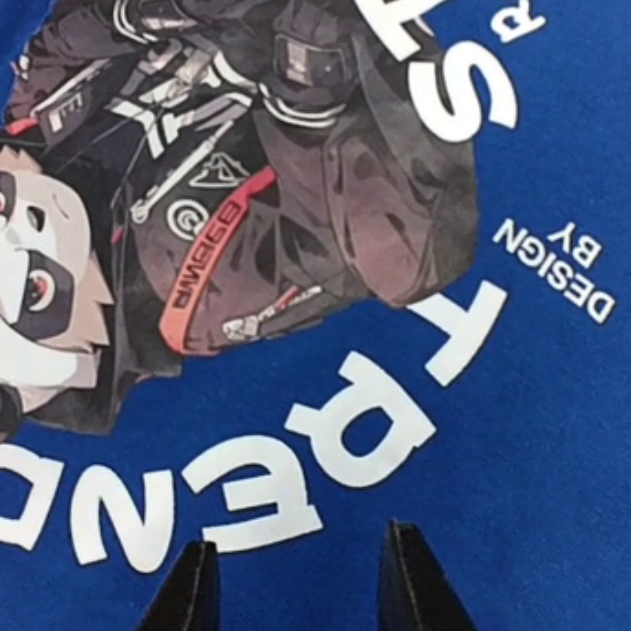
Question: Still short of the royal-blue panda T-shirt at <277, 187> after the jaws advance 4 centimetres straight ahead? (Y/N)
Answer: Y

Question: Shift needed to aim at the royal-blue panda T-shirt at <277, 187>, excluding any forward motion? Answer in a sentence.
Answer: In the plane perpendicular to the gripper's axis, the tool must move to align with the royal-blue panda T-shirt at <277, 187> by 0.0 centimetres to the left and 3.0 centimetres up.

